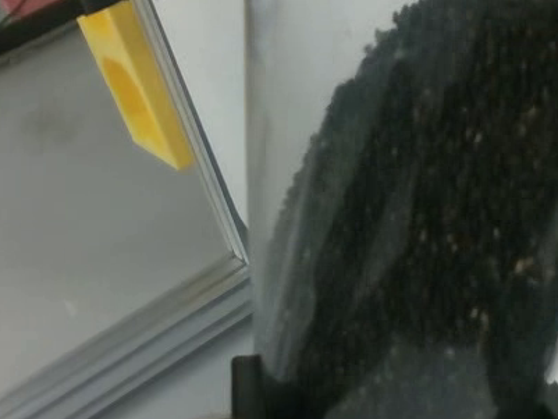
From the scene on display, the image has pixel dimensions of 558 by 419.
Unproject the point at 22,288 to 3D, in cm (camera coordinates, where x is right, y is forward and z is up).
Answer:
(-36.4, 118.1, -11.3)

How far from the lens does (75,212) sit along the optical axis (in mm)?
1320

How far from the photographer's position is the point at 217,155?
0.791 metres

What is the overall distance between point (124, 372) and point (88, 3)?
41.1 centimetres

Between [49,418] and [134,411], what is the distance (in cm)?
9.1

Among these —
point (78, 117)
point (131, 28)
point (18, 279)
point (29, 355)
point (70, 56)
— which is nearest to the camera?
point (131, 28)

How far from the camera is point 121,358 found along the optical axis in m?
0.927

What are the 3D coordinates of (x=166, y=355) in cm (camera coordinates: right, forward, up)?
(-12.8, 94.6, -16.6)

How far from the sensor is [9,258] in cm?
126.0

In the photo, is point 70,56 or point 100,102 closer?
point 100,102

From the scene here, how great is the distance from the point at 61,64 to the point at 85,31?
0.918 metres

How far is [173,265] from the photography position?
1133 mm

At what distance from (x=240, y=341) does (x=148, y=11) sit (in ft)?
1.274

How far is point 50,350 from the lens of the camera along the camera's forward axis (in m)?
1.053

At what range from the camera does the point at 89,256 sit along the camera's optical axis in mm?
1207

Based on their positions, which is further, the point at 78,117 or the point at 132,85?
the point at 78,117

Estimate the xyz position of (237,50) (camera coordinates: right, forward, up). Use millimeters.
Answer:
(-31, 625, 117)

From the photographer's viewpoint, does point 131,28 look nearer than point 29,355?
Yes

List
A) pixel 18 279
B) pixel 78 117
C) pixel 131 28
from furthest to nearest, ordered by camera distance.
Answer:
pixel 78 117, pixel 18 279, pixel 131 28

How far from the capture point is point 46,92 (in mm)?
1759

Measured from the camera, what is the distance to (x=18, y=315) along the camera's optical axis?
113.2 cm

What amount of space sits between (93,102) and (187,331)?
814 millimetres

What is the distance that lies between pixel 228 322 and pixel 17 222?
0.519 m
